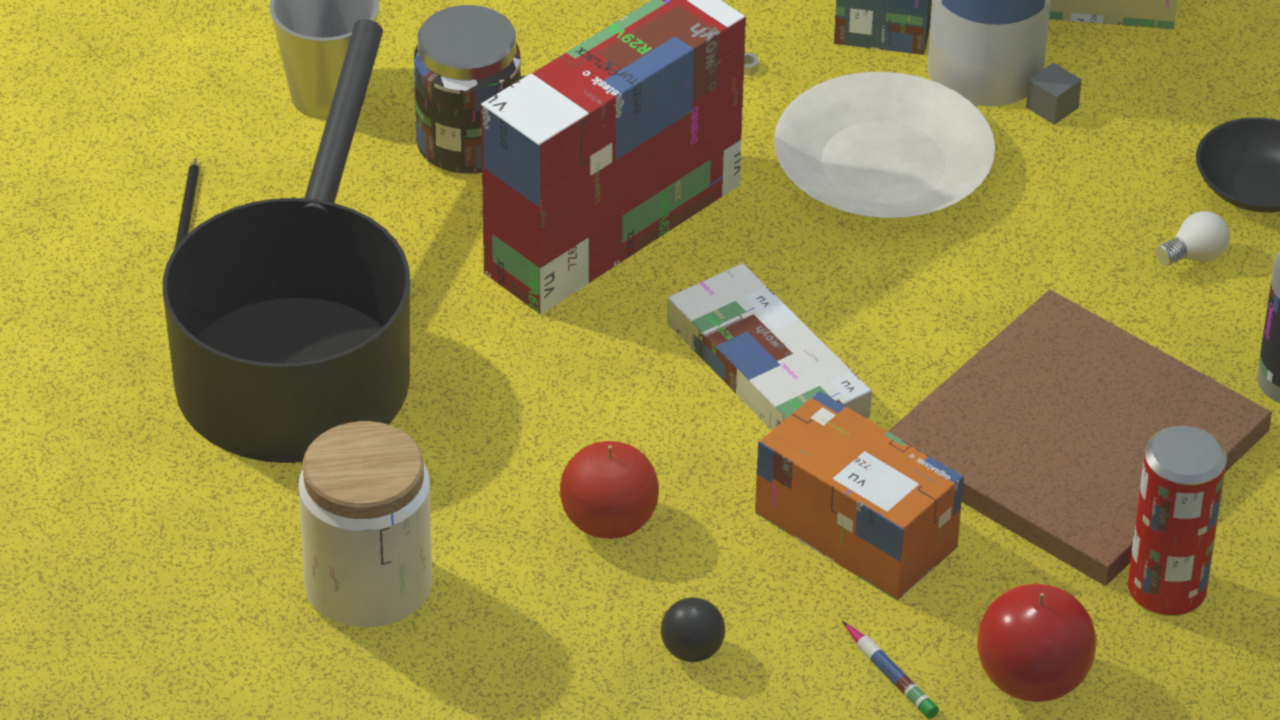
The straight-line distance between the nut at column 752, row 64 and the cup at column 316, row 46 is 1 ft.
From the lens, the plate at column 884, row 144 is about 11 ft away.
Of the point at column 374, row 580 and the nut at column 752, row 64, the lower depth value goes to the point at column 374, row 580.
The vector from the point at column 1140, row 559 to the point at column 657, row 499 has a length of 1 ft.
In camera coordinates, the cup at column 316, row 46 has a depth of 11 ft.
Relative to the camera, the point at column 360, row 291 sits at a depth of 10 ft.
